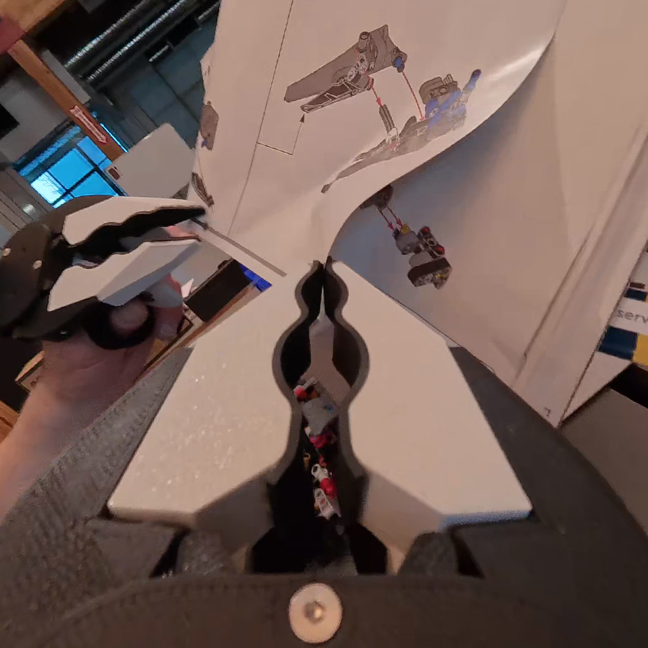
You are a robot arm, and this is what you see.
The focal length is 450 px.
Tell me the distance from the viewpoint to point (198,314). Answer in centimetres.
about 85.4cm

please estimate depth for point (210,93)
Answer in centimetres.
about 24.3cm

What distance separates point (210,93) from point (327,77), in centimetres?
about 9.0cm

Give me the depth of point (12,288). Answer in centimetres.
about 27.9cm

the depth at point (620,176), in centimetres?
about 11.1cm

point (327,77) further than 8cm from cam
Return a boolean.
true

